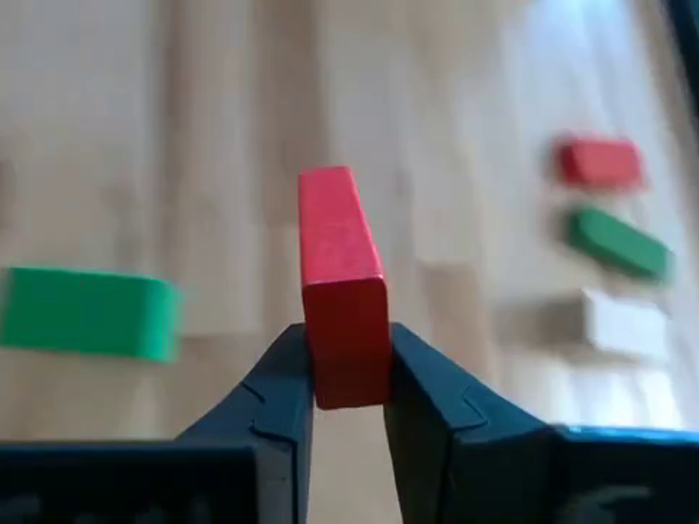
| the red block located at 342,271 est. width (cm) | 1.4 |
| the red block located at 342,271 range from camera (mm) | 84 |
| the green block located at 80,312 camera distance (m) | 0.173 |
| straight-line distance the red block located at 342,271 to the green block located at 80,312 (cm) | 12.6 |
